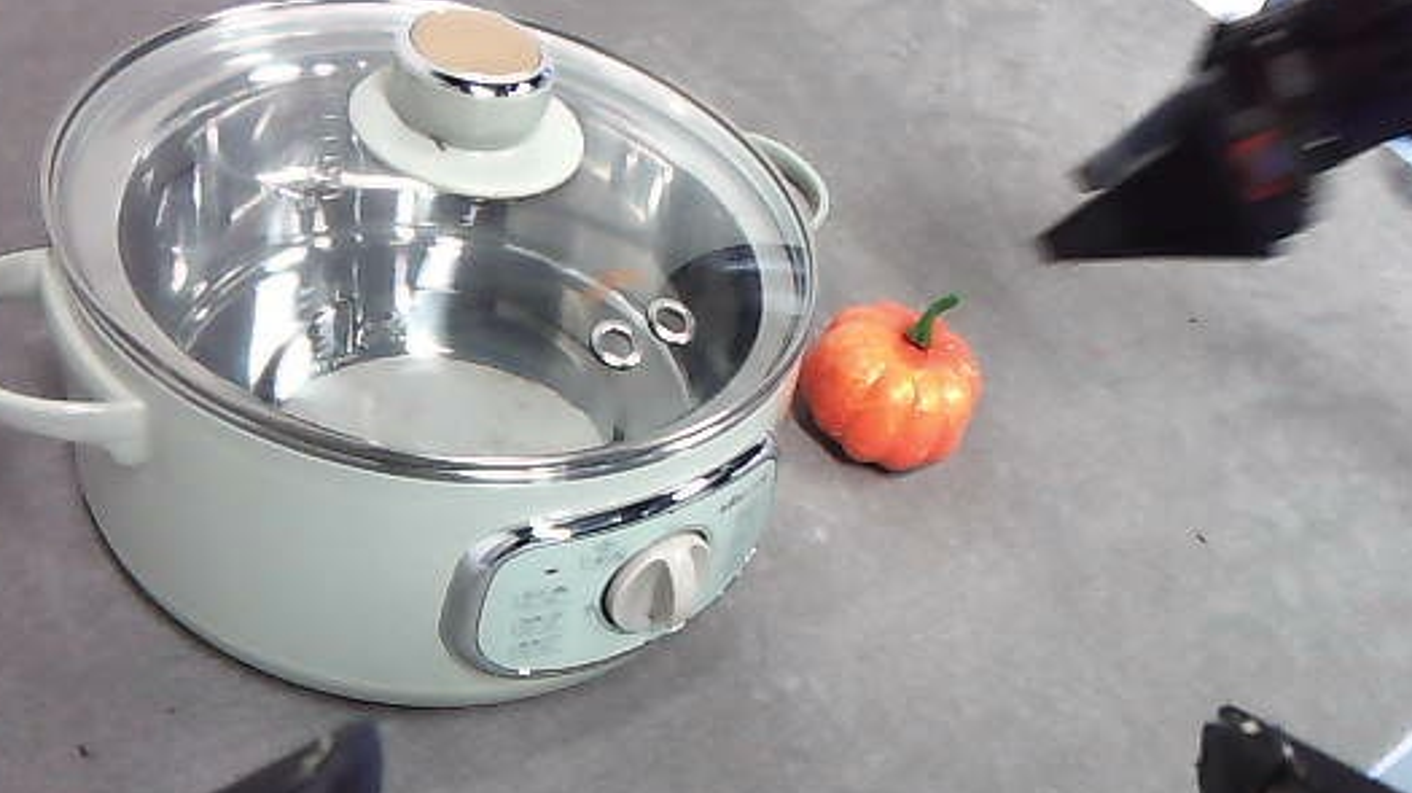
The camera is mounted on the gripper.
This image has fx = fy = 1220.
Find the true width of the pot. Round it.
0.24 metres
